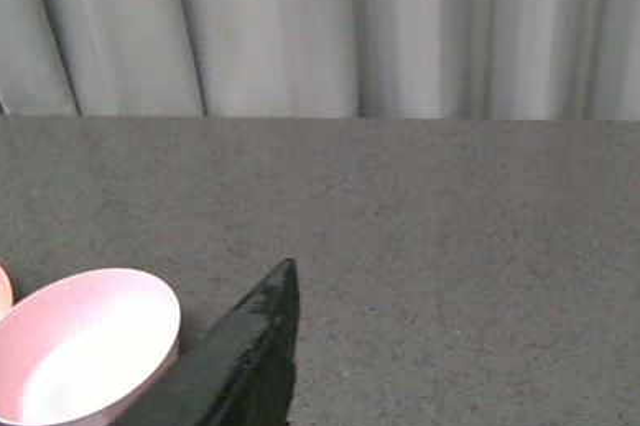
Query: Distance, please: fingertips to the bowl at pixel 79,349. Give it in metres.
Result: 0.437
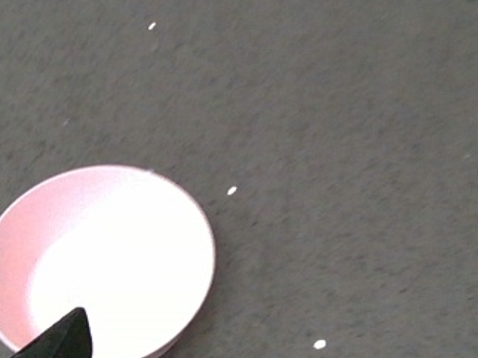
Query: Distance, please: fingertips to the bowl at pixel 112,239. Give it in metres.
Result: 0.283
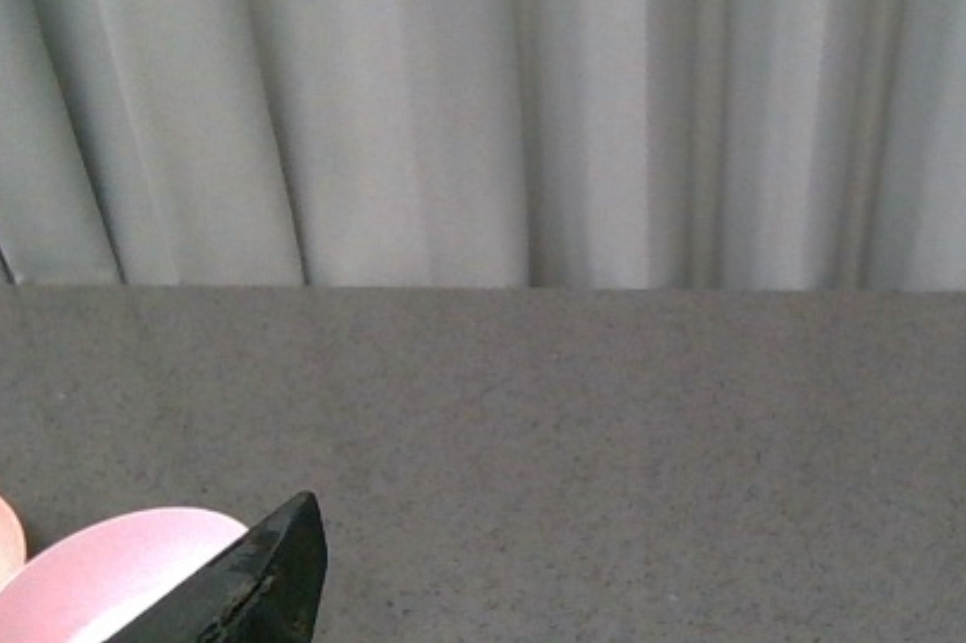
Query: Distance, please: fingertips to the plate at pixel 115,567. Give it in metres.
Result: 0.434
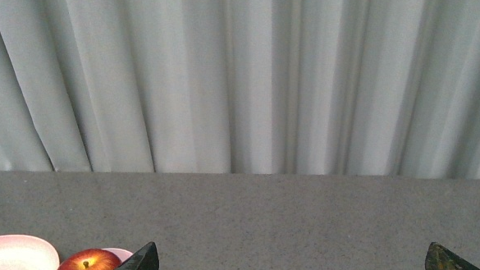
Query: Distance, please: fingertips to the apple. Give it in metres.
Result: 0.351
